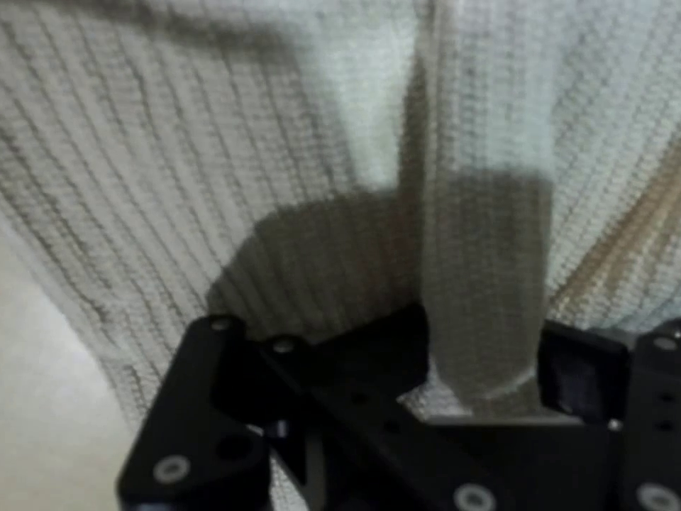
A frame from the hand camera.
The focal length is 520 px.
Next, the distance between the surface at (82, 295) and the surface at (110, 353). Give it in m. Digits only. -> 0.018
In this picture, how far from the camera is the surface at (110, 353)? Give it in m. Digits only. -> 0.137
Which is the closer of the two, the surface at (52, 79) or the surface at (101, 486)? -> surface at (52, 79)
Which is the far one, the surface at (125, 316) or the surface at (62, 118)? -> surface at (125, 316)
What's the range from the camera to the surface at (82, 295)? Give it in m. Digits only. -> 0.130
From the camera, how far is the surface at (65, 349)? Give it in m. Digits only. -> 0.147
What is the distance between the surface at (101, 486) and the surface at (62, 118), measured point to point? Give it in m. Digits only. -> 0.118
